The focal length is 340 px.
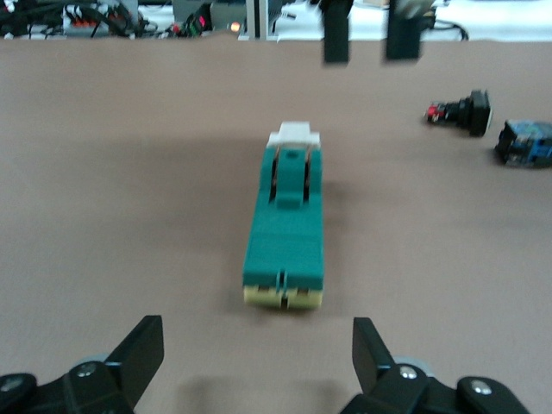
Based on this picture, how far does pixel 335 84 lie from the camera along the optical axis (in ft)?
1.554

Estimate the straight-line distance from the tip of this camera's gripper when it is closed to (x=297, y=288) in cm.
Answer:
3.2

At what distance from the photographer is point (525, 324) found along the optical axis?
0.182 metres

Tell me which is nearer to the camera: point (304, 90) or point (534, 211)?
point (534, 211)

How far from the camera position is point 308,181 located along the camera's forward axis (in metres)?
0.224

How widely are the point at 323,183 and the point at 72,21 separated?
741mm

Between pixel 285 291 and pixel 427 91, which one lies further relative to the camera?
pixel 427 91

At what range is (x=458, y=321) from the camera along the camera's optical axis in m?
0.183

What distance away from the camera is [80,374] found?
0.339 ft

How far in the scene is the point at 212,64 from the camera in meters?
0.543

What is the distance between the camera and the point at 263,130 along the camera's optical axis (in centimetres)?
36.1

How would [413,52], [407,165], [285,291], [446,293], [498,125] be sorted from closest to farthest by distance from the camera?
[285,291], [446,293], [413,52], [407,165], [498,125]

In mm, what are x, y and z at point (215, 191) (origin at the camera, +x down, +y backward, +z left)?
(-16, -277, 53)

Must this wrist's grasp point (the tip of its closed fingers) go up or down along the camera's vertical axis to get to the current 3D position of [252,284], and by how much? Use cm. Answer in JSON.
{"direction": "up", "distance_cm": 2.3}

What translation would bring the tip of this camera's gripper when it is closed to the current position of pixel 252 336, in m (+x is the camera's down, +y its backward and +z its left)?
(0.004, -0.012, 0.004)

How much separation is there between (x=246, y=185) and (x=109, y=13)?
27.66 inches

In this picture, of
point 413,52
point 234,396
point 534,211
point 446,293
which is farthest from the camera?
point 534,211

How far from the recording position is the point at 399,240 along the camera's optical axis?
0.233m

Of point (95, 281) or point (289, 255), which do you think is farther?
point (95, 281)

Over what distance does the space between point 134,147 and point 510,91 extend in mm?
486

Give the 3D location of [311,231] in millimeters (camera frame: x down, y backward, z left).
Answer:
(12, -197, -19)

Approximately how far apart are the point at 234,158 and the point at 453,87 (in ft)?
1.130

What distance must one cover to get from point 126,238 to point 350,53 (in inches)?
20.89

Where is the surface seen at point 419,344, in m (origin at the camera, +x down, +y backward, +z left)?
(0.070, -0.173, -0.073)

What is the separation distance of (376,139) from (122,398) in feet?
1.055

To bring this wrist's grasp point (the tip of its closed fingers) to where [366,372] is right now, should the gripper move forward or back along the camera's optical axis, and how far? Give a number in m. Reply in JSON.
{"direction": "back", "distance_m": 0.038}

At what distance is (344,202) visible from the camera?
0.872ft
